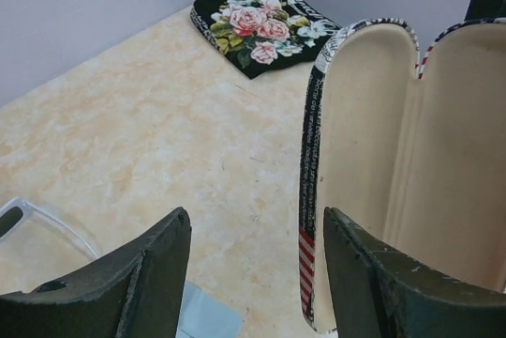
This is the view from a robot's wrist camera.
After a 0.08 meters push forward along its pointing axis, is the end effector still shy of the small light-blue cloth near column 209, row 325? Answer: no
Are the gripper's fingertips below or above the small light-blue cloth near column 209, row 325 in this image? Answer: above
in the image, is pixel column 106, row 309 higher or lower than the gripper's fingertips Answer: lower
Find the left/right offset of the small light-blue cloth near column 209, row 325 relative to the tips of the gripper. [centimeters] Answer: left: 5.7 centimeters
